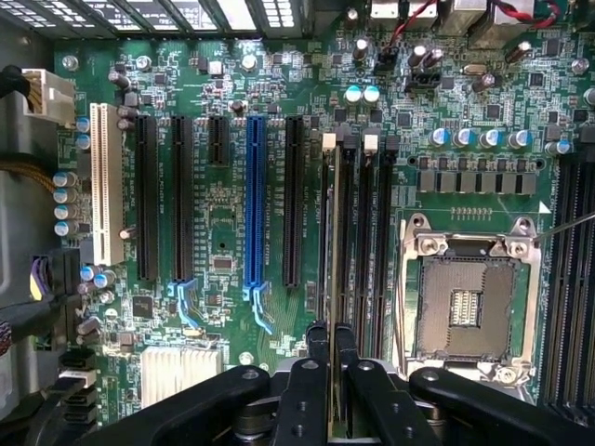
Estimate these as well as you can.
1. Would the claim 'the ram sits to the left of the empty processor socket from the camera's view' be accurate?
yes
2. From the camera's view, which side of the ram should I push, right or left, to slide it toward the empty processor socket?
left
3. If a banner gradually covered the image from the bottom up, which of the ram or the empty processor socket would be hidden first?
the empty processor socket
